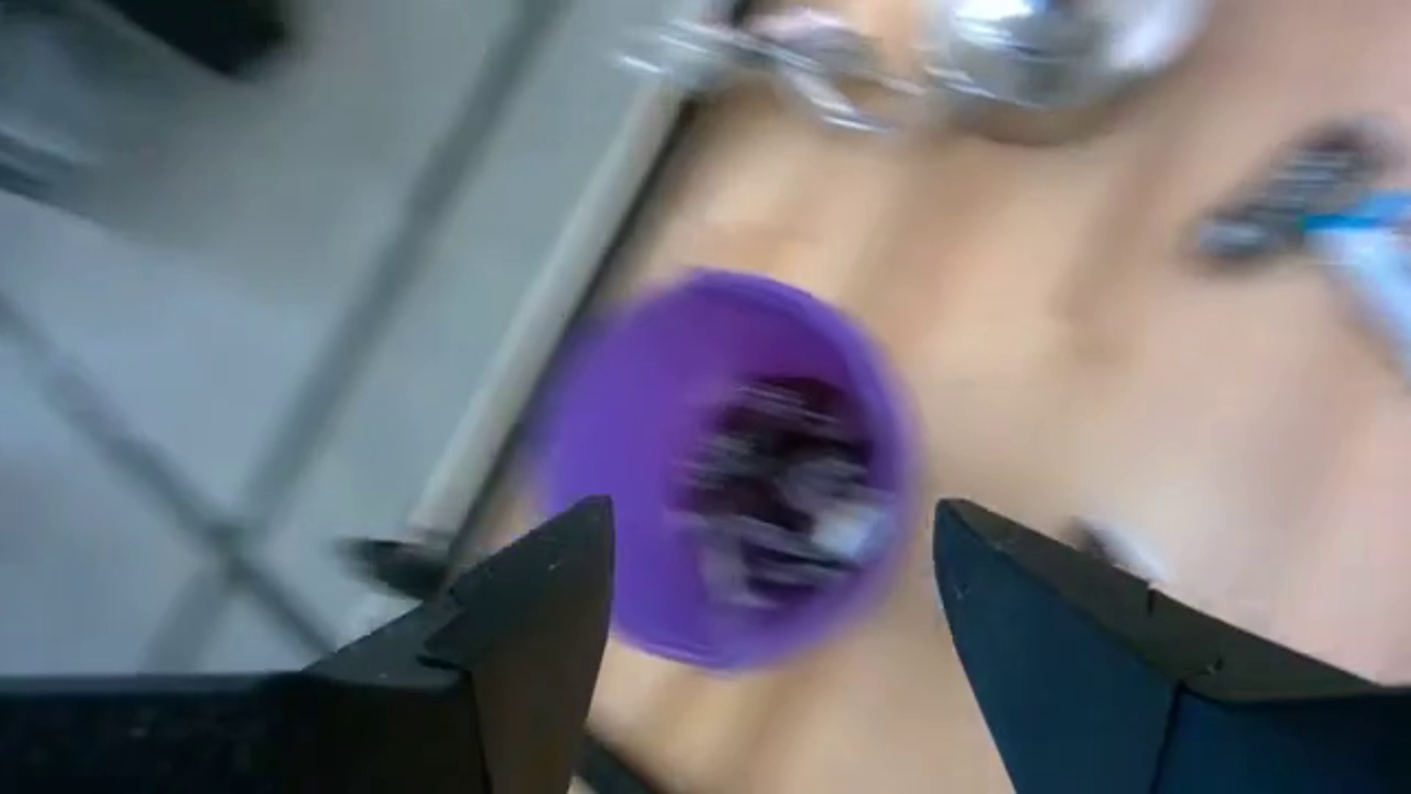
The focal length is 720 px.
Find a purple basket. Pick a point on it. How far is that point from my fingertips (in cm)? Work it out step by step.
Where the fingertips would meet: at (777, 528), depth ≈ 11.0 cm
Purple basket: at (733, 327), depth ≈ 31.7 cm
Ahead = object depth - fingertip depth = 31.7 - 11.0 = 20.7 cm
Right of the fingertips ≈ -0.1 cm
Down from the fingertips ≈ -5.3 cm
Total distance = √(ahead² + right² + down²) = √(20.7² + (-0.1)² + (-5.3)²) = 21.4 cm
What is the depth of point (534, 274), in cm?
151.4
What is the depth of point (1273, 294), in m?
0.315
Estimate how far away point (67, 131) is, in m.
2.259
